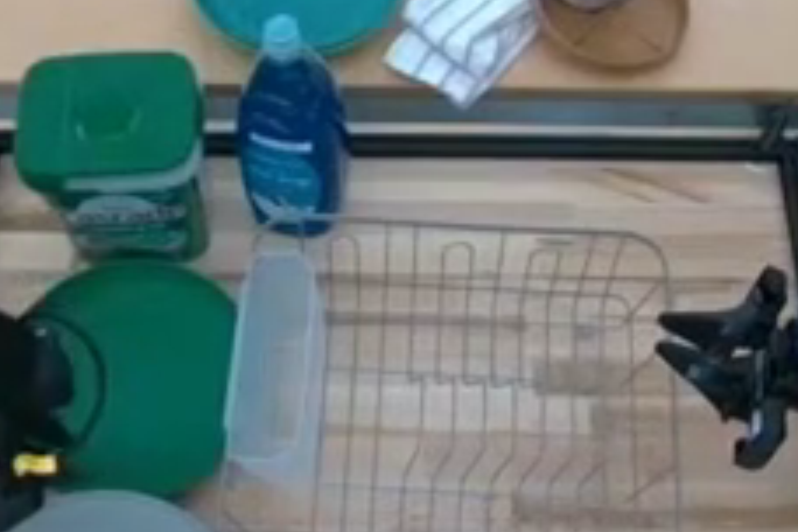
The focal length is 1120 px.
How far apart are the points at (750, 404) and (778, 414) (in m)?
0.038
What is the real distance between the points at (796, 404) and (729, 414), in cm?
5.5
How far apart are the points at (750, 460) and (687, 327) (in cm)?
12.5
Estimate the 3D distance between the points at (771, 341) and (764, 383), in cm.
3.7
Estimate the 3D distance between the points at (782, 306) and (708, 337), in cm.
6.6
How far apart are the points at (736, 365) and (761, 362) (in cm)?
4.1
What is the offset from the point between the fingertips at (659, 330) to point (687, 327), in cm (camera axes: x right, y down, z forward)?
2.5, -0.3, 1.0
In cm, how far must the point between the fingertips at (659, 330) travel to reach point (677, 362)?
3.1
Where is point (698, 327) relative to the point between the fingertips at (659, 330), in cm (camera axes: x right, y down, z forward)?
3.3, -0.3, 0.9
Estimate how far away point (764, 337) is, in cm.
90.1
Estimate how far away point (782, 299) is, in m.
0.907
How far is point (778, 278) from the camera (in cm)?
91.2
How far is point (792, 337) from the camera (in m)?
0.872
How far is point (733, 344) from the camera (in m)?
0.912
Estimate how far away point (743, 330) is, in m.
0.899
